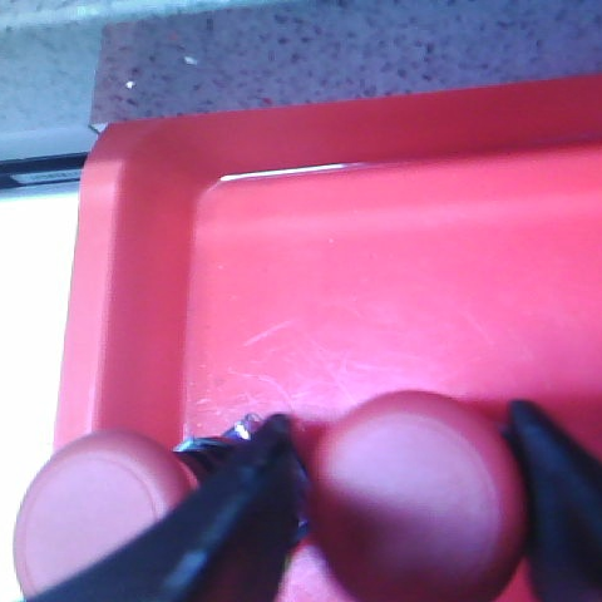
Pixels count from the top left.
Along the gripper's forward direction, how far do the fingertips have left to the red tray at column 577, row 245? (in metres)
0.087m
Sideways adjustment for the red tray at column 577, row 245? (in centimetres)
right: 5.3cm
